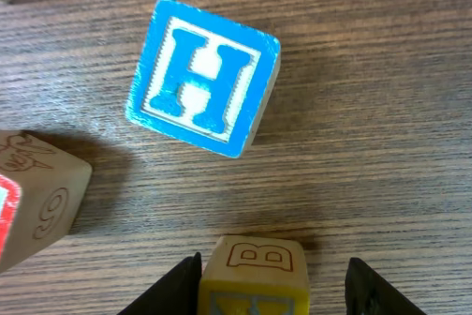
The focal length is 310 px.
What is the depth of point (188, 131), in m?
0.076
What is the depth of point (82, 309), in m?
0.116
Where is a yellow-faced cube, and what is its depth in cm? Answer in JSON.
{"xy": [254, 284], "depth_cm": 7.8}
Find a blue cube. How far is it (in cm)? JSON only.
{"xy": [208, 66], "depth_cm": 7.5}
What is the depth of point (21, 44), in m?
0.103
